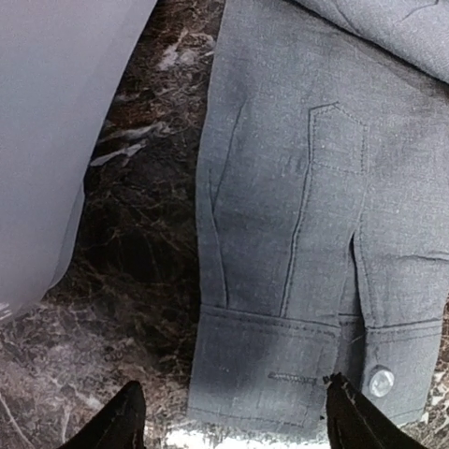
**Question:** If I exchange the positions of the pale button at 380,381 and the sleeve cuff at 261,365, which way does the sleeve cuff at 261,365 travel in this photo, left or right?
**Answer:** Right

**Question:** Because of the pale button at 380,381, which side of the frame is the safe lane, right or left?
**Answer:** Left

